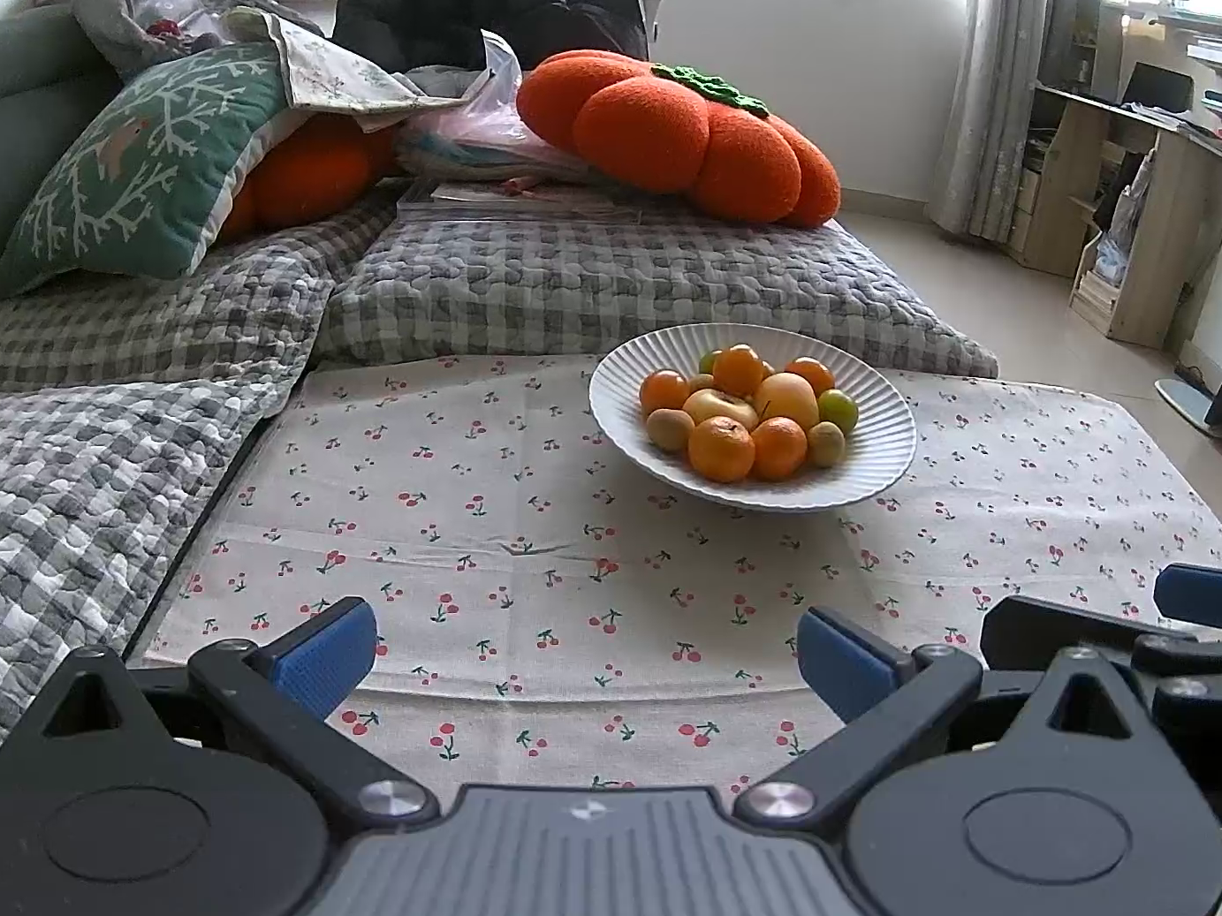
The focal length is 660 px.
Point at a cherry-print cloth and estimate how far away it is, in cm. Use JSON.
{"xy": [580, 623], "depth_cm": 32.3}
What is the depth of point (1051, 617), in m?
0.113
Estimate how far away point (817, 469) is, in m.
0.392
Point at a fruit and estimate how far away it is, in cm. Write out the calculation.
Location: (722, 447)
Edges: (687, 449), (755, 449)
Apparent span = 755 - 687 = 68 px
Real span: about 3.8 cm
Distance from the camera = focal length * real span / apparent span = 660 * 3.8 / 68 = 36.9 cm
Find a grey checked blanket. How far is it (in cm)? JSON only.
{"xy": [442, 283], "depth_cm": 51.0}
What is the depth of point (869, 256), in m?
0.617
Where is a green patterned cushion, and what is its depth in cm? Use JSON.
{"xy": [138, 196], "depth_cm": 45.1}
